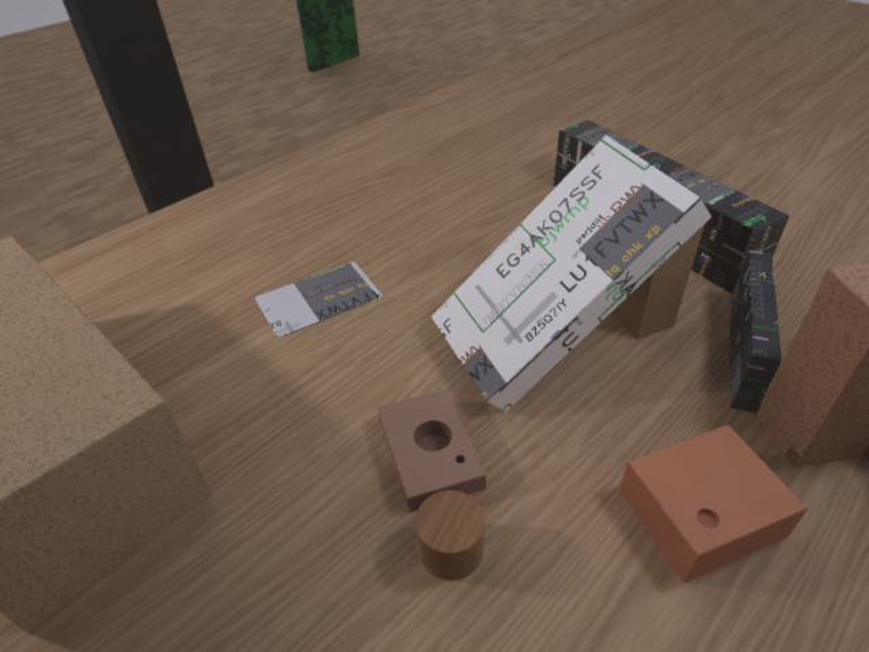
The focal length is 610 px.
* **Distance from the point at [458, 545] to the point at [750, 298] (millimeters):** 244
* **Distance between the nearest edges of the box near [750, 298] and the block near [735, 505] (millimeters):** 39
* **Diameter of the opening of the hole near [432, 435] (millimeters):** 22
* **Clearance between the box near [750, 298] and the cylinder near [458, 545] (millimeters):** 179
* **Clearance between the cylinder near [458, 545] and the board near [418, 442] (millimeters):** 10
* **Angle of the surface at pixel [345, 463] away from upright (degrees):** 90
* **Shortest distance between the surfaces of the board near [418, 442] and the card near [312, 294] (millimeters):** 108
